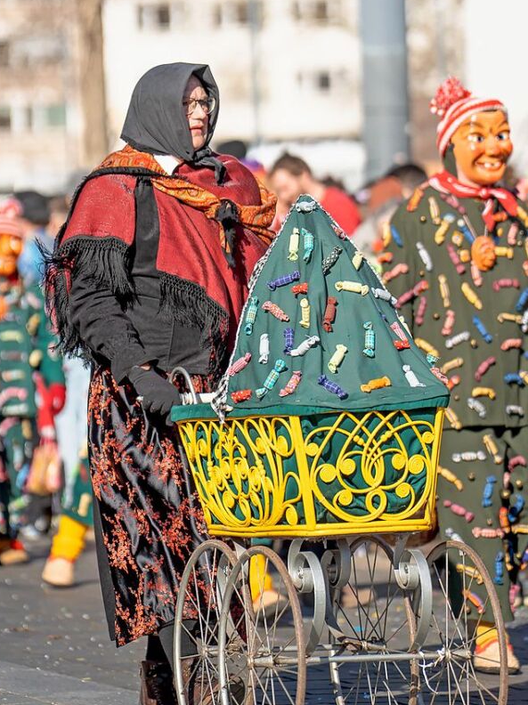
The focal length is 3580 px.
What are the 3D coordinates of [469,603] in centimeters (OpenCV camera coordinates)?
(65, 80, 1141)

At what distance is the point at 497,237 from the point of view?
13.6 meters

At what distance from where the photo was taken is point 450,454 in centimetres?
1341

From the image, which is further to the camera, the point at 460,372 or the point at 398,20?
the point at 398,20

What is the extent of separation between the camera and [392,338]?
9730mm

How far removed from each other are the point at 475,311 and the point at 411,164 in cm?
999

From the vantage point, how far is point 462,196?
1371cm

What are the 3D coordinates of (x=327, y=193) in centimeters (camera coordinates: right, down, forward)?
(40, -102, 2294)

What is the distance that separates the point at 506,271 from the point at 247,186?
233cm

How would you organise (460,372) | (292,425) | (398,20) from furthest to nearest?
(398,20)
(460,372)
(292,425)

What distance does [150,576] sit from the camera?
1092cm

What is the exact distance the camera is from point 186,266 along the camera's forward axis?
10906mm

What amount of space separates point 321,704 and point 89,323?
1837mm

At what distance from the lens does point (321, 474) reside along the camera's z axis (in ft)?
30.6

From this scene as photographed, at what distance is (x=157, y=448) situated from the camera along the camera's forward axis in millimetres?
10948

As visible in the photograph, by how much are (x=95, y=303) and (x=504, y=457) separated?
3.01 metres

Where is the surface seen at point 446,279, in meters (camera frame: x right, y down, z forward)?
(0.69, -0.27, 13.54)

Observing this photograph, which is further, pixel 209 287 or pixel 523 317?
pixel 523 317

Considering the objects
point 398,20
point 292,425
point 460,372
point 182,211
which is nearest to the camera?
point 292,425

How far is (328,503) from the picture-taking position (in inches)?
367

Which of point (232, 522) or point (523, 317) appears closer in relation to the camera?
point (232, 522)

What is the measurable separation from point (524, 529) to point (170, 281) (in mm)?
3032

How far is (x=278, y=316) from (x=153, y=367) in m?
1.29
